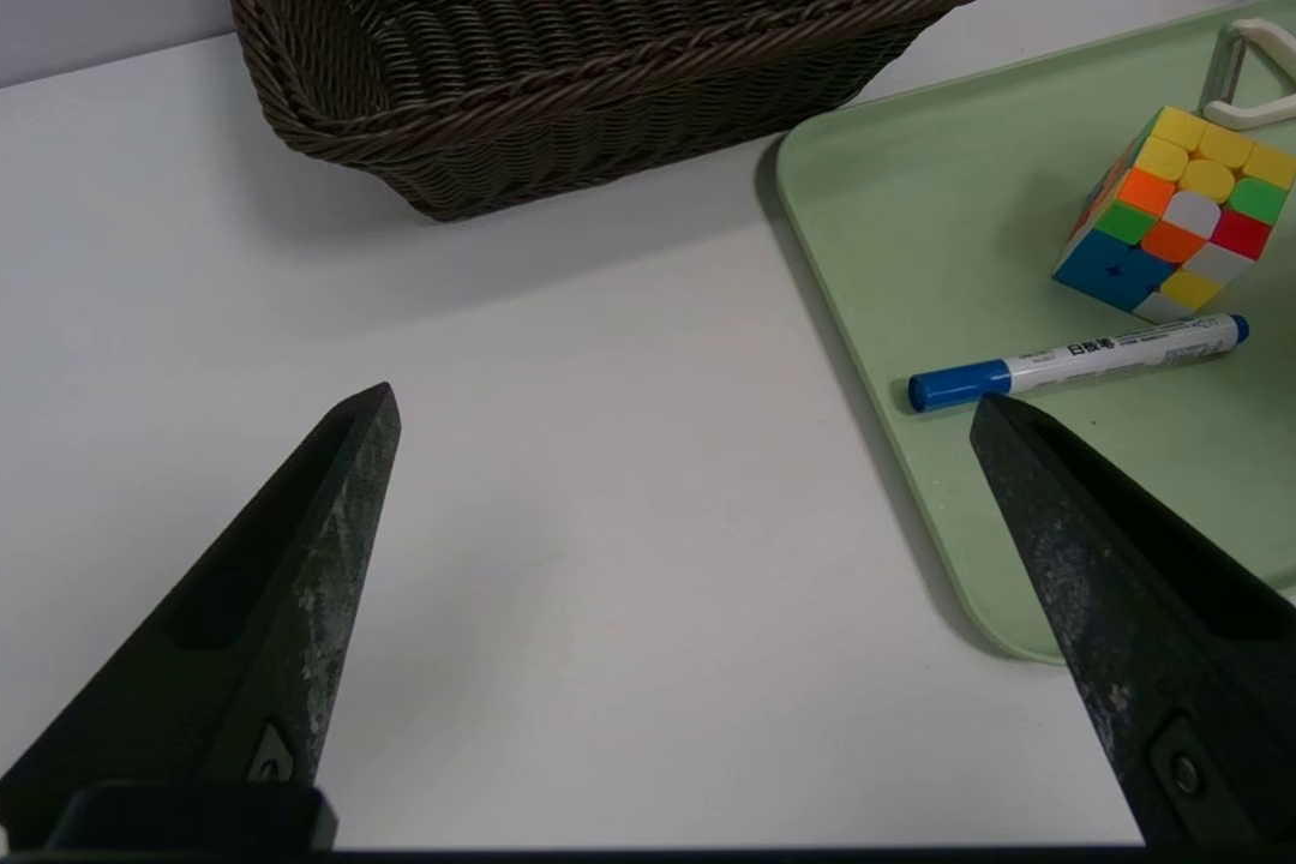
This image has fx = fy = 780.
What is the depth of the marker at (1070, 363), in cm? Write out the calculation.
Physical size ≈ 14.6 cm
Edge pixels: (909, 396), (1248, 328)
Size in the image = √((1248 - 909)² + (396 - 328)²) = 346 px
Depth = focal length × physical size / size in the image = 780 × 14.6 / 346 = 32.9 cm
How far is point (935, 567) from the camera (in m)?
0.308
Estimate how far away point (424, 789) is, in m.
0.288
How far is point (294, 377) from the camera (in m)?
0.353
